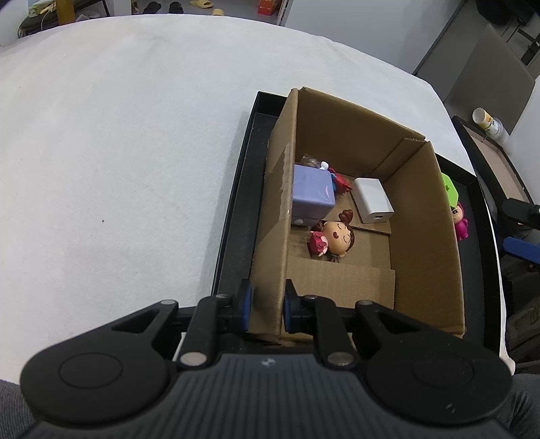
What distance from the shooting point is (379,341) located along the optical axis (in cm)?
6.4

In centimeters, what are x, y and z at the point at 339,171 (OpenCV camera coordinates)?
(7.8, -5.9, 26.0)

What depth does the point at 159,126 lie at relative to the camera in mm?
254

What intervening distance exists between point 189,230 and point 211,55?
31.5 cm

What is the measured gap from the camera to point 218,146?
0.257 meters

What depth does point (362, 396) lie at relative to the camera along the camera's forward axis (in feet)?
0.146

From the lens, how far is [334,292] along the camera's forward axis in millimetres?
205

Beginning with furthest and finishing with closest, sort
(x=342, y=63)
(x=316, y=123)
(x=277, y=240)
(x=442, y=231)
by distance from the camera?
(x=342, y=63)
(x=316, y=123)
(x=442, y=231)
(x=277, y=240)

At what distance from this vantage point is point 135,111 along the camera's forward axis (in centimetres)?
25.8

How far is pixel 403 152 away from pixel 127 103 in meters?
0.332

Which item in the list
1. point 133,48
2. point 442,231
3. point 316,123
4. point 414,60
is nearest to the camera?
point 442,231

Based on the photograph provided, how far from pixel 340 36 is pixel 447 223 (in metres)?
1.431

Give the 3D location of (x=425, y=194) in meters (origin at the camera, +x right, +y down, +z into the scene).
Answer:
(0.146, -0.029, 0.199)

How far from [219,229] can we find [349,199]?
0.440 feet

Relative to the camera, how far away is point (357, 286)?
0.691 feet

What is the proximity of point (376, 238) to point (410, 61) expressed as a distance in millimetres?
1535

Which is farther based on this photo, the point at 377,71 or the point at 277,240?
the point at 377,71

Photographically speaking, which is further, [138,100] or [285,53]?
[285,53]

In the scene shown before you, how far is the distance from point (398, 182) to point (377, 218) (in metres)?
0.049

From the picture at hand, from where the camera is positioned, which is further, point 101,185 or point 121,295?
point 101,185

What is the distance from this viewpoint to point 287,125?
17.1 cm

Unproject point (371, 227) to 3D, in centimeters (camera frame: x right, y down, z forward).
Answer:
(10.7, 0.1, 24.1)

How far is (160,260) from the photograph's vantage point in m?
0.196
